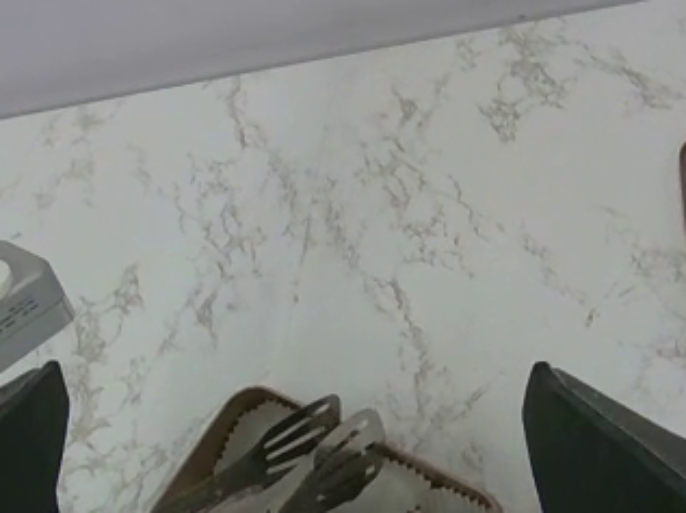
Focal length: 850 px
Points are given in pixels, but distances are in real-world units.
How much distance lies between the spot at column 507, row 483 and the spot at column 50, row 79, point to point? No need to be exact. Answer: about 25 inches
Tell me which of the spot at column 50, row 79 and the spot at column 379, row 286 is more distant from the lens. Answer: the spot at column 50, row 79
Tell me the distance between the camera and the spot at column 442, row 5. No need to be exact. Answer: about 29 inches
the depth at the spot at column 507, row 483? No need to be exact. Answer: about 19 inches
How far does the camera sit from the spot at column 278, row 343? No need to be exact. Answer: about 23 inches
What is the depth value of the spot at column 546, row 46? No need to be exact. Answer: about 27 inches
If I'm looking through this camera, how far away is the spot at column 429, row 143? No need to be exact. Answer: about 26 inches
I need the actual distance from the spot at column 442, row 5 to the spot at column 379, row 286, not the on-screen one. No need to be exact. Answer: about 11 inches
